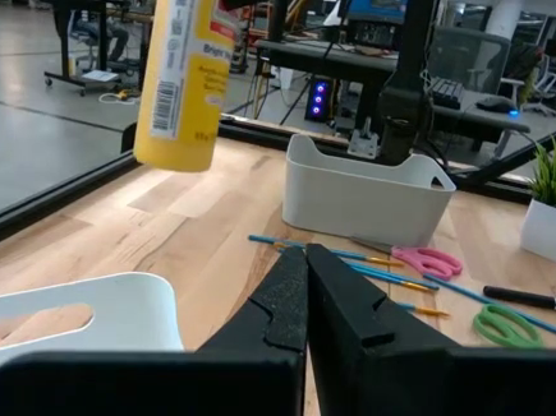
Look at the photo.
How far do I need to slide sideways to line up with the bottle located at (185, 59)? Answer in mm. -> In the left-right direction, the bottle located at (185, 59) is displaced from the claw by 53 mm left.
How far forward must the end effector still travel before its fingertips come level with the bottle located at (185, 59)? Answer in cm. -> Along the gripper's pointing direction, the bottle located at (185, 59) lies ahead of the fingertips by 14.4 cm.
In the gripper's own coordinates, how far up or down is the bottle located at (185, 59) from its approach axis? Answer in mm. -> The up/down move of the end effector in its own frame that lines it up with the bottle located at (185, 59) is 46 mm up.
